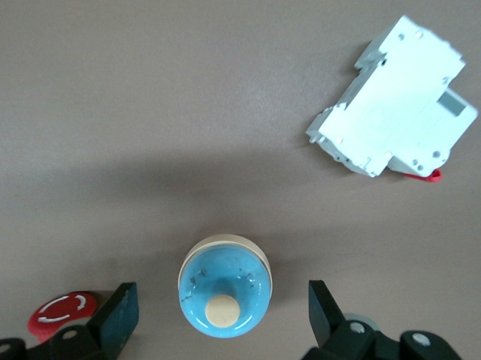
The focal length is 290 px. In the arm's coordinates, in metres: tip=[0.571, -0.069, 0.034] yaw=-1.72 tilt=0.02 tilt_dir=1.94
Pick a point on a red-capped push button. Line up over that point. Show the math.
Red-capped push button: at (68, 307)
Where the gripper would land: (223, 283)
Gap right in the picture ≈ -0.103 m
Gap up in the picture ≈ -0.025 m
Picture right, in the arm's axes = (cos(yaw), sin(yaw)) = (cos(-1.72), sin(-1.72)) = (-0.149, -0.989)
Picture up, in the arm's axes = (-sin(yaw), cos(yaw)) = (0.989, -0.149)
Move = gap right × picture right + gap up × picture up = -0.103 × (-0.149, -0.989) + (-0.025) × (0.989, -0.149) = (-0.009, 0.106) m
Goal = tip + move = (0.571, -0.069) + (-0.009, 0.106) = (0.562, 0.037) m
Length of the move = √((-0.009)² + 0.106²) = 0.106 m
Lined up already (within 0.02 m)? 0.106 ≥ 0.02, so no
